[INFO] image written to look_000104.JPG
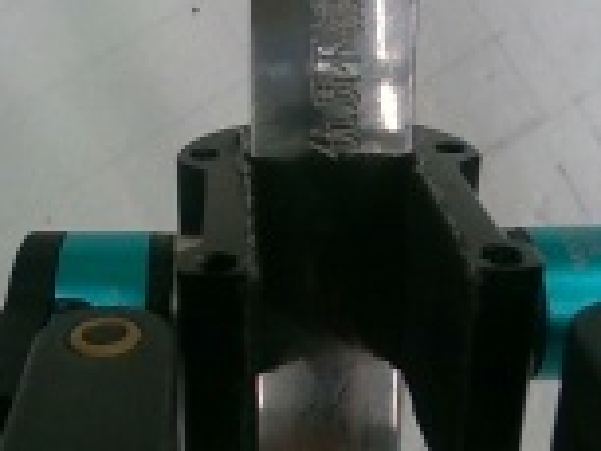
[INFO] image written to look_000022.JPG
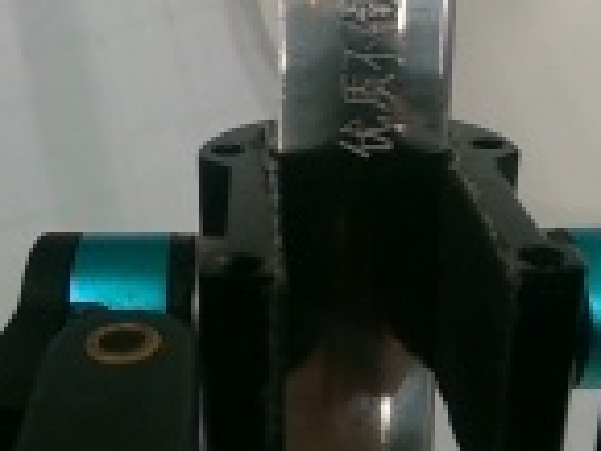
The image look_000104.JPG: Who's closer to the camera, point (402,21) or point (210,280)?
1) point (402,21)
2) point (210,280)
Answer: 2) point (210,280)
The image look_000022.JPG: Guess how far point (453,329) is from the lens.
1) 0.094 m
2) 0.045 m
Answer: 1) 0.094 m
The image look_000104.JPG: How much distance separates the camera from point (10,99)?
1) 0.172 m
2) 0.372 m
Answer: 1) 0.172 m
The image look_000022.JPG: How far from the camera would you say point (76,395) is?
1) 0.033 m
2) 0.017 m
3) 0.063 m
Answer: 3) 0.063 m
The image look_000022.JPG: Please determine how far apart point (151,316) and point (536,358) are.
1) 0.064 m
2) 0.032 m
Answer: 2) 0.032 m
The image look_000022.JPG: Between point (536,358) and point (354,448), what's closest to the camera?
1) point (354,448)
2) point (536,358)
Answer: 2) point (536,358)
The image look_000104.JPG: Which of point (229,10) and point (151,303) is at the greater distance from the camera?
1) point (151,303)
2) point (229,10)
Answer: 2) point (229,10)
